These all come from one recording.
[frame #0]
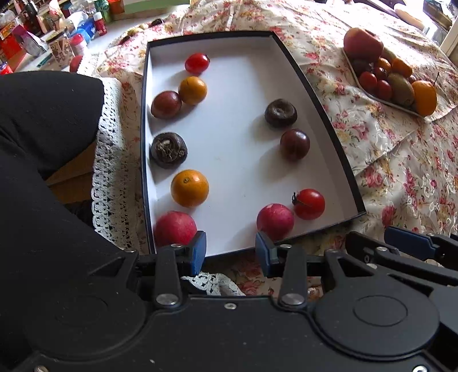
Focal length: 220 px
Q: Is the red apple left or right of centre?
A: Right.
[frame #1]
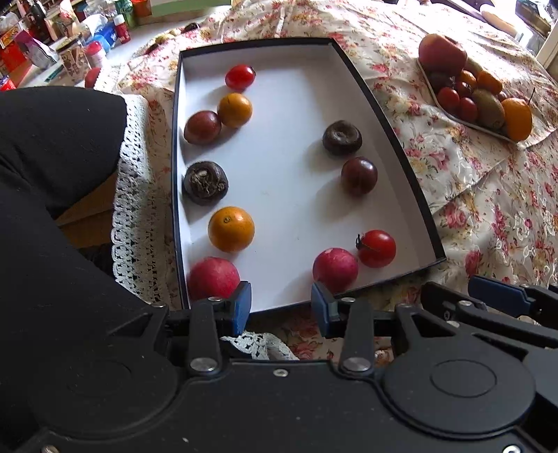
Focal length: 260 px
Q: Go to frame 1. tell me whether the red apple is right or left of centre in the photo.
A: Right.
